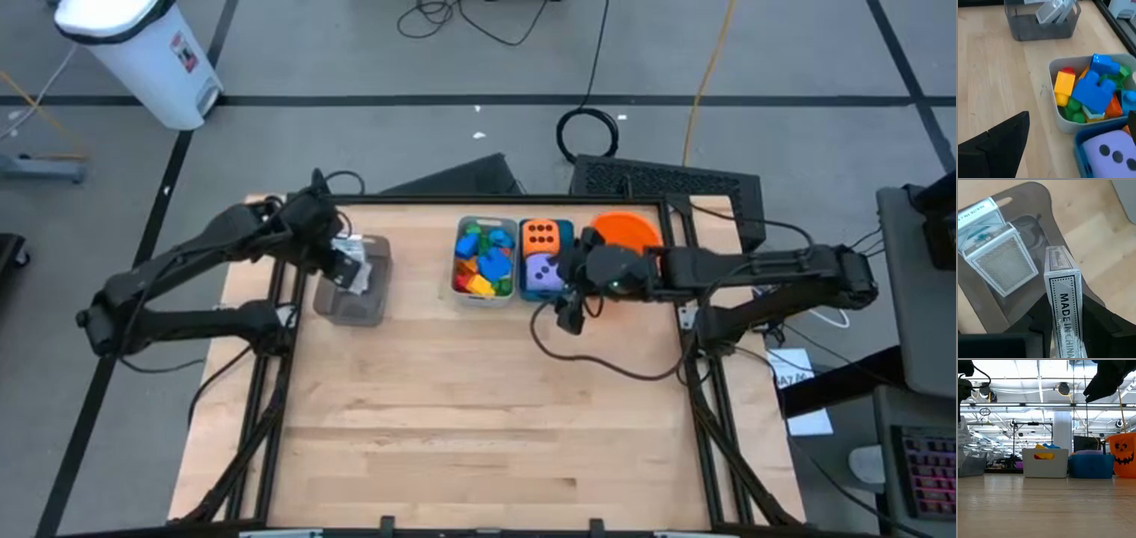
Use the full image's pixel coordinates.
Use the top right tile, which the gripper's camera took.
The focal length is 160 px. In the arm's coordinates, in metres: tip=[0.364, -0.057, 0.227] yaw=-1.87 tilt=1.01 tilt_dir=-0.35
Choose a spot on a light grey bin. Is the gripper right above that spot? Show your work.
Light grey bin: at (1102, 111)
Going straight down, the gripper lands at: (1058, 174)
Error right in the picture ≈ 0.068 m
Error up in the picture ≈ 0.084 m
Picture right, in the arm's axes = (cos(yaw), sin(yaw)) = (cos(-1.87), sin(-1.87)) = (-0.295, -0.956)
Picture up, in the arm's axes = (-sin(yaw), cos(yaw)) = (0.956, -0.295)
Move = error right * picture right + error up * picture up = 0.068 * (-0.295, -0.956) + 0.084 * (0.956, -0.295) = (0.060, -0.090) m
Target = tip + move = (0.364, -0.057) + (0.060, -0.090) = (0.424, -0.147) m
Length of the move = sqrt(0.060^2 + (-0.090)^2) = 0.108 m
Lined up (within 0.02 m)? 0.108 >= 0.02, so no
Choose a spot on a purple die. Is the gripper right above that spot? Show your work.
Purple die: at (1114, 153)
Going straight down, the gripper lands at: (1058, 174)
Error right in the picture ≈ 0.078 m
Error up in the picture ≈ 0.017 m
Picture right, in the arm's axes = (cos(yaw), sin(yaw)) = (cos(-1.87), sin(-1.87)) = (-0.295, -0.956)
Picture up, in the arm's axes = (-sin(yaw), cos(yaw)) = (0.956, -0.295)
Move = error right * picture right + error up * picture up = 0.078 * (-0.295, -0.956) + 0.017 * (0.956, -0.295) = (-0.007, -0.080) m
Target = tip + move = (0.364, -0.057) + (-0.007, -0.080) = (0.357, -0.137) m
Length of the move = sqrt((-0.007)^2 + (-0.080)^2) = 0.080 m
Lined up (within 0.02 m)? 0.080 >= 0.02, so no
